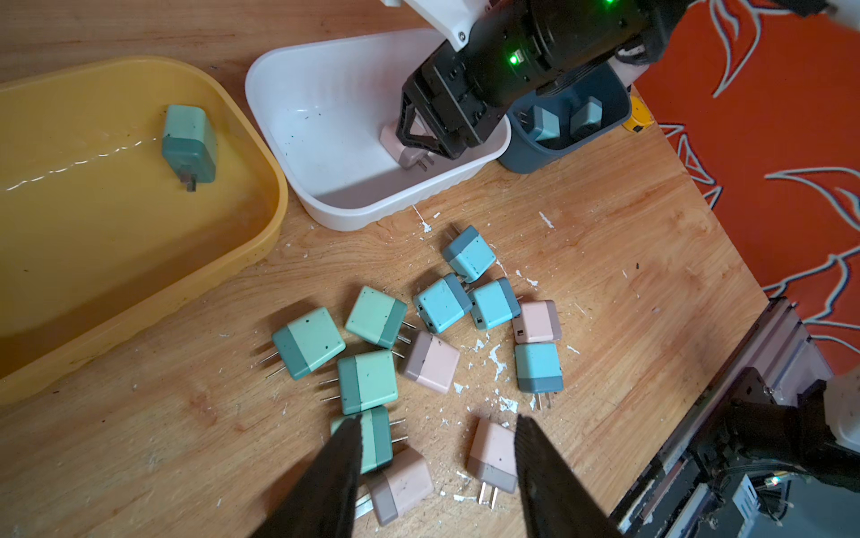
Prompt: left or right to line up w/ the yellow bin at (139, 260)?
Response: Left!

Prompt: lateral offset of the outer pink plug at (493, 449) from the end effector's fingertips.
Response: Looks like 5.2 cm to the right.

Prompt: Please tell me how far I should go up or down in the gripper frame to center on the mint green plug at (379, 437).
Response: The gripper should go 14.0 cm down.

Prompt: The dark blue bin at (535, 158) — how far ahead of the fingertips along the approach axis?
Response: 31.5 cm.

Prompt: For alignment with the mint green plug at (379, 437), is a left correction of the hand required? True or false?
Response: true

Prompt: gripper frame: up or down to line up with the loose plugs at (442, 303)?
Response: It's down.

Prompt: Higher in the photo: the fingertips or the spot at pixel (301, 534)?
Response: The fingertips are higher in the photo.

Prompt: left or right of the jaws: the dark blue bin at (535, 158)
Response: Right, no doubt.

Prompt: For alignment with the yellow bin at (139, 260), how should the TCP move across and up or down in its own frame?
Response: The gripper should go 23.6 cm to the left and 2.1 cm down.

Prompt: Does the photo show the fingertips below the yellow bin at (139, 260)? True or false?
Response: True.

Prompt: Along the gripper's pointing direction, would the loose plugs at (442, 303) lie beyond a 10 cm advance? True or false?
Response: true

